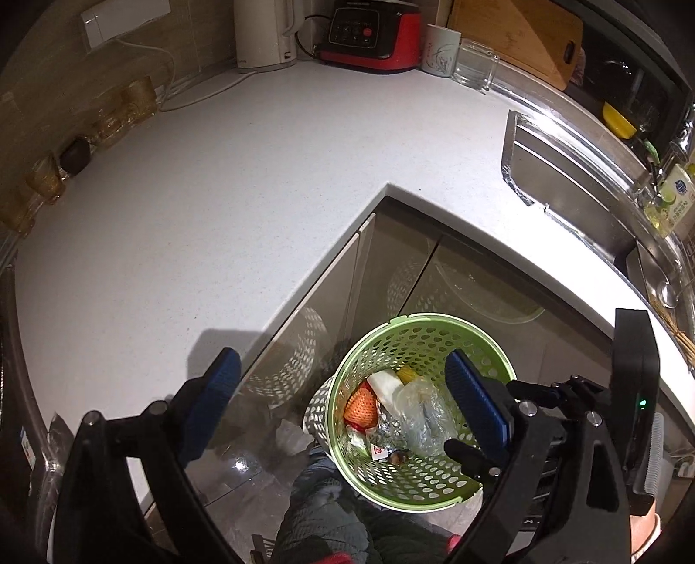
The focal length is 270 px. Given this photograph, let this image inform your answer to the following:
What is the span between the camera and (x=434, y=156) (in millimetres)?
281

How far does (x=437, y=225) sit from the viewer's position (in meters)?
0.27

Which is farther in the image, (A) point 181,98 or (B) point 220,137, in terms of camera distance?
(A) point 181,98

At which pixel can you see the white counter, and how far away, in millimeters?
(216, 195), 232 millimeters

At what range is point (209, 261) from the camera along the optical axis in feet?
0.64

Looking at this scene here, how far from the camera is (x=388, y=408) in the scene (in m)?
0.46

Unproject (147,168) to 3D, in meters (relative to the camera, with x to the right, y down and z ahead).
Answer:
(-0.267, -0.153, 0.262)

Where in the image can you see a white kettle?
(264,31)

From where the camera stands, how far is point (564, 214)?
525mm

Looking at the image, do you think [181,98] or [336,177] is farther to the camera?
[181,98]

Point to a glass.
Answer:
(475, 64)

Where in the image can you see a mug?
[441, 49]

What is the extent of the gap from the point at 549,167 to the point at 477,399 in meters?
0.68

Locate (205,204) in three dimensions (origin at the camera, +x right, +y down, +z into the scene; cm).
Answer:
(-13.7, -7.5, 22.6)

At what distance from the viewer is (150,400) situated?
0.14 meters

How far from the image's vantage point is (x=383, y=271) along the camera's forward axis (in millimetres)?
390

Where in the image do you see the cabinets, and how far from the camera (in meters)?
(390,256), 0.355 meters

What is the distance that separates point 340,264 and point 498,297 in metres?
0.20

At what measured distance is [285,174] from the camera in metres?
0.25

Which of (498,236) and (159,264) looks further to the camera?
(498,236)

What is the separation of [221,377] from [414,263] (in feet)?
0.95

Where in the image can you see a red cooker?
(369, 33)

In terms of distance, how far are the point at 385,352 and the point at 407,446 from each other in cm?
20.7
